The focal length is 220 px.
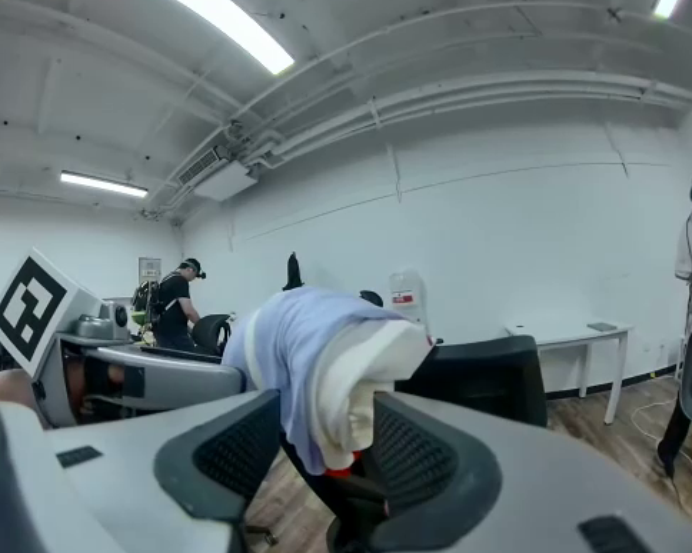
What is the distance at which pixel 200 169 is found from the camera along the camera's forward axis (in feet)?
6.809

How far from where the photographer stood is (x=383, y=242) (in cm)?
204.4

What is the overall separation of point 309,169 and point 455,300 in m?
2.158

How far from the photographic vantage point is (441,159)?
1.822 meters

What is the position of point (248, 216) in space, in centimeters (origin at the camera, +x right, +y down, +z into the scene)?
(-139.8, -87.5, 285.1)

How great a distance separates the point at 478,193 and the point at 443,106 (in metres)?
0.802

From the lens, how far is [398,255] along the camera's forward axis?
198.1cm

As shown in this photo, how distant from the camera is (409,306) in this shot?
1727 mm

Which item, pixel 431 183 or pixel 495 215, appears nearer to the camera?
pixel 495 215

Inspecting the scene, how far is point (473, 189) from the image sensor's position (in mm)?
1701

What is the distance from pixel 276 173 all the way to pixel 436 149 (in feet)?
6.515

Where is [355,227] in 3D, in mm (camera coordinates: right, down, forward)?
(97, -498, 2173)

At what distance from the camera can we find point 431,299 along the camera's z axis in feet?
6.054

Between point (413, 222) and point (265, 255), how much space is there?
6.069 ft

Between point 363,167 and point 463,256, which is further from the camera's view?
point 363,167

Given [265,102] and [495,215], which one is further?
[265,102]

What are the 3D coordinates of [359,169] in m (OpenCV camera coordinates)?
(0.154, -1.145, 2.166)

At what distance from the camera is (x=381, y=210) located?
2.063m

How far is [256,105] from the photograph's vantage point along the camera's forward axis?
1.968 meters

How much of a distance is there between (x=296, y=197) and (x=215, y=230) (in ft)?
5.704

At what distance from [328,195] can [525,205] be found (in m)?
1.929

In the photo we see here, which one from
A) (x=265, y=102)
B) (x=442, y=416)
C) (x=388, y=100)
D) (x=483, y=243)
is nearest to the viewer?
(x=442, y=416)

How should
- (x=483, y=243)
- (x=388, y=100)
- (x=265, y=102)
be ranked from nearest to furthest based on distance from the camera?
(x=388, y=100), (x=483, y=243), (x=265, y=102)
